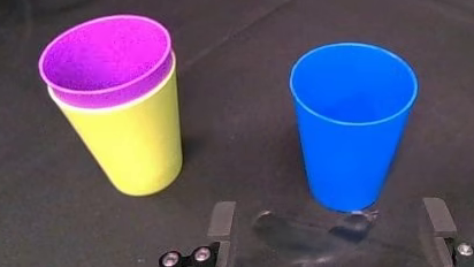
* **object width the blue cup near (352, 124):** 5.7 centimeters
* **the blue cup near (352, 124) maximum length:** 9.4 centimeters
* **required jaw opening for the yellow-green cup near (136, 144):** 5.9 centimeters
* **the yellow-green cup near (136, 144) major axis length:** 10.1 centimeters
* **the blue cup near (352, 124) or the purple cup near (106, 56) nearer camera:** the blue cup
